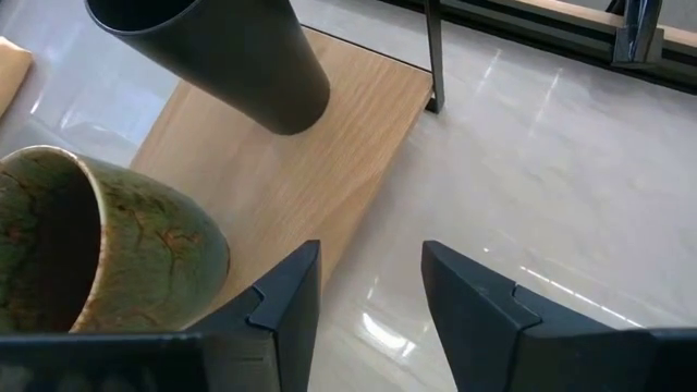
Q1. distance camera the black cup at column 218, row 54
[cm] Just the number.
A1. 15.6

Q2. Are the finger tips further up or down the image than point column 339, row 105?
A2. down

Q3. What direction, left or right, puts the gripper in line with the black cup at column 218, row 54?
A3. left

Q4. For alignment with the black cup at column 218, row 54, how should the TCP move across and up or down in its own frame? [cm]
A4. 6.8 to the left, then 6.0 up

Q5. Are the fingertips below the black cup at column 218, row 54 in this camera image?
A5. yes

